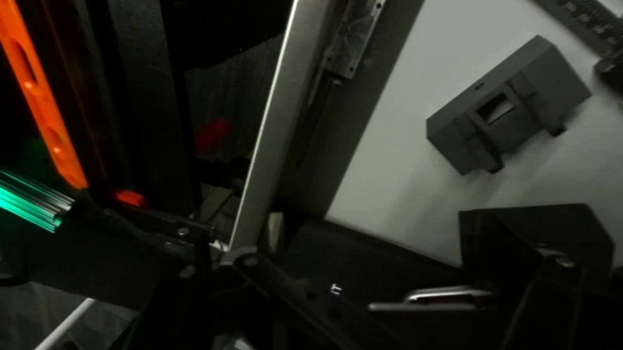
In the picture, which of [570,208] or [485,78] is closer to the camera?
[485,78]

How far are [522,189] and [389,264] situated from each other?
0.112m

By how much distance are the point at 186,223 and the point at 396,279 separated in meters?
0.180

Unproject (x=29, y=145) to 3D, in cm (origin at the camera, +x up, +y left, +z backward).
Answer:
(2.8, 25.1, -31.6)

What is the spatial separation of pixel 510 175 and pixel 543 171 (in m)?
0.020

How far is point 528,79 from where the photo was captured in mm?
188

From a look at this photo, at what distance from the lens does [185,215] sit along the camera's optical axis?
316 millimetres

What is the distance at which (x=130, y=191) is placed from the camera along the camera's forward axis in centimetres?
30.3

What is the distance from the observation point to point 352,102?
0.805 ft

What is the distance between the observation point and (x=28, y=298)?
2.088m

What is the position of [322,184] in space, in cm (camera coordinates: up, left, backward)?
(-0.6, -0.8, -28.8)

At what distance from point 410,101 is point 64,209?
0.302 meters

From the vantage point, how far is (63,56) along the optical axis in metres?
0.235

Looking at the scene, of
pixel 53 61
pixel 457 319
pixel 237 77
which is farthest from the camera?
pixel 237 77

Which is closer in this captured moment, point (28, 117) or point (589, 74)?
point (589, 74)

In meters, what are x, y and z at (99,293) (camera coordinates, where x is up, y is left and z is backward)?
(-0.141, 0.260, -0.433)

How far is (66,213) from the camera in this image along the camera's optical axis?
317mm

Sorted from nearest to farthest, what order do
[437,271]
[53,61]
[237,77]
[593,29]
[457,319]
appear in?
[457,319] < [593,29] < [53,61] < [437,271] < [237,77]

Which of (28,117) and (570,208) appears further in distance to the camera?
(28,117)

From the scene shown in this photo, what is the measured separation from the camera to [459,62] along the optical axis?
0.217 metres

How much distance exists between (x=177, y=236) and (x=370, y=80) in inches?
7.42

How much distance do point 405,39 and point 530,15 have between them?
2.63 inches

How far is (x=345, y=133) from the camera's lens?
0.850ft
